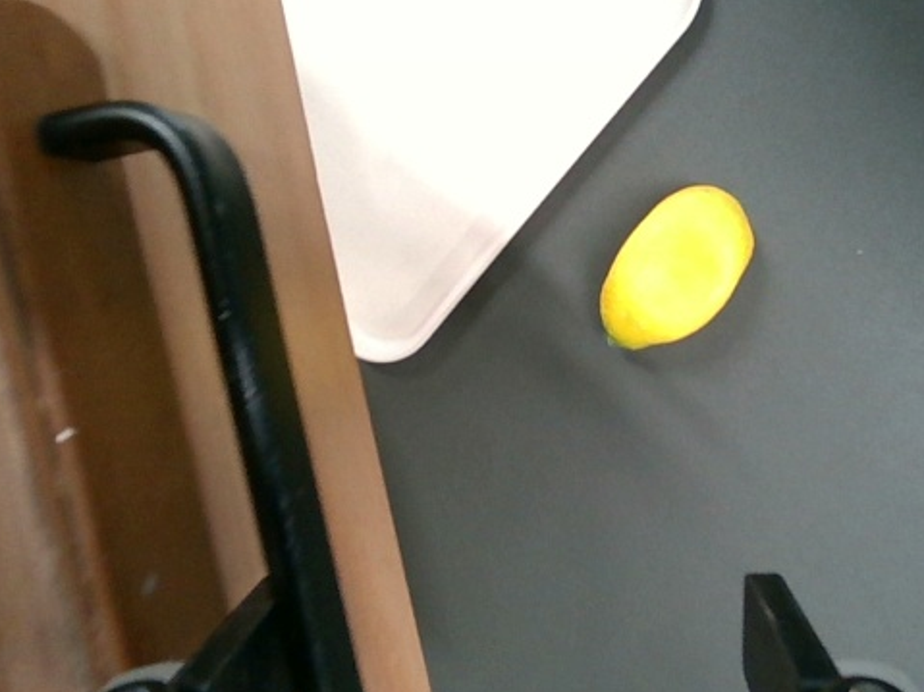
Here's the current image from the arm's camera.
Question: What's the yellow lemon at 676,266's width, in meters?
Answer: 0.05 meters

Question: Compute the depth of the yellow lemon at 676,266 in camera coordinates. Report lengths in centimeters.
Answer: 33 centimeters

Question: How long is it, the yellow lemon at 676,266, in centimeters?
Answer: 9 centimeters

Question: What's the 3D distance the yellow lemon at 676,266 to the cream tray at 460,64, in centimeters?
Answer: 16 centimeters

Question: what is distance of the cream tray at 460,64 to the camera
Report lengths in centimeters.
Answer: 38 centimeters

